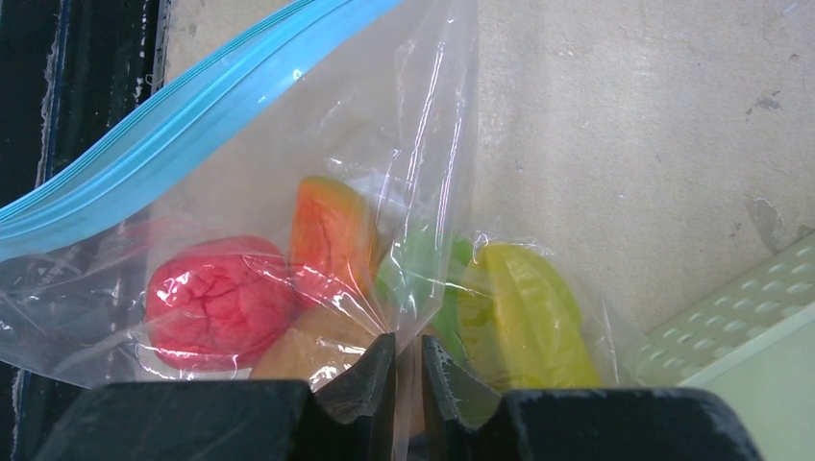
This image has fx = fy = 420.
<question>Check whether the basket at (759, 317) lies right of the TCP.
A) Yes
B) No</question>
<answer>A) Yes</answer>
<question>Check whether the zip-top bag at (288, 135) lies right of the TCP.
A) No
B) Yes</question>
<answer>A) No</answer>
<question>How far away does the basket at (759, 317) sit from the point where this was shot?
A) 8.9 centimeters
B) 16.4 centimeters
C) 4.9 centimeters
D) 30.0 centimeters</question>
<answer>B) 16.4 centimeters</answer>
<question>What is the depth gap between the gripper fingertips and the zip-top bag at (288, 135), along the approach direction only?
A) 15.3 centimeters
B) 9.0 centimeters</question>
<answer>A) 15.3 centimeters</answer>
